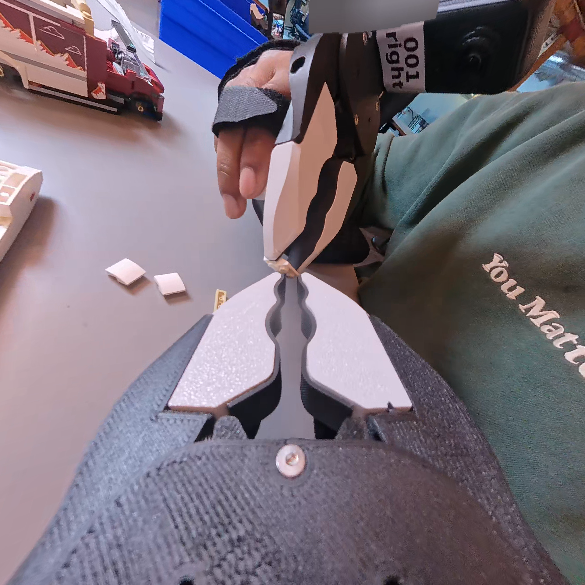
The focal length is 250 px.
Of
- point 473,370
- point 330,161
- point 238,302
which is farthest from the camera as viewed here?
point 473,370

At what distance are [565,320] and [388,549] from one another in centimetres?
22.3

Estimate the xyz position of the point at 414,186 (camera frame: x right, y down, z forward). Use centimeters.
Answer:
(16.0, -13.9, 32.1)

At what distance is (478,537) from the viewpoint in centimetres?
4.1

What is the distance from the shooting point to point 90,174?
0.203 metres

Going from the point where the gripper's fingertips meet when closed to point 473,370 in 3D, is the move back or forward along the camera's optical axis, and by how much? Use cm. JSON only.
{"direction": "forward", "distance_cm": 5.9}

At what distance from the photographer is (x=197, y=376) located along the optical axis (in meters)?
0.071

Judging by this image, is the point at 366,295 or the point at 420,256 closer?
the point at 420,256

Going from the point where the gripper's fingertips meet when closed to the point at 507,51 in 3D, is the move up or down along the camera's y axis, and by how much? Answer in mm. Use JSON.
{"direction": "up", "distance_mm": 105}

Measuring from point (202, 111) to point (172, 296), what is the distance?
34.3 centimetres

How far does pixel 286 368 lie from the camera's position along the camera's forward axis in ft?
0.646

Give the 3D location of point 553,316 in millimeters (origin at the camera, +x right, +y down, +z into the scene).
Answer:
(189, 18, 178)

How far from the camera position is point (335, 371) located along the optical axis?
7.3 centimetres

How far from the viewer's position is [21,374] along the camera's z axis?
0.117m

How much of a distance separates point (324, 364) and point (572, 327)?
20.6cm

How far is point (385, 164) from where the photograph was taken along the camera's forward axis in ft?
1.164

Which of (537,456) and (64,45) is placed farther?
(64,45)

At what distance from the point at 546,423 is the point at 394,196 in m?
0.290

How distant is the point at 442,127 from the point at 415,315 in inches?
9.55

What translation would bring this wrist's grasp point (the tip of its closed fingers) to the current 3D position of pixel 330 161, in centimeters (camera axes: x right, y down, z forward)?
(2.4, -7.4, 1.1)

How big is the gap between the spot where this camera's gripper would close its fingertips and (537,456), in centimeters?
20.4

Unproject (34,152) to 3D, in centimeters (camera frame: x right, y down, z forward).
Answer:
(-19.5, -10.6, 18.6)

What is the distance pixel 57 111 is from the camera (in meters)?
0.221

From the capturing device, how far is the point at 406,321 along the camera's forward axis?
9.80 inches

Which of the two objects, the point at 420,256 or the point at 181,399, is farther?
the point at 420,256

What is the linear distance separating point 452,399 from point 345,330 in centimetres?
3.6

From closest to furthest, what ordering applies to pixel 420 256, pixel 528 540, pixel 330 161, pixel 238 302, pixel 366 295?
pixel 528 540 → pixel 238 302 → pixel 330 161 → pixel 420 256 → pixel 366 295
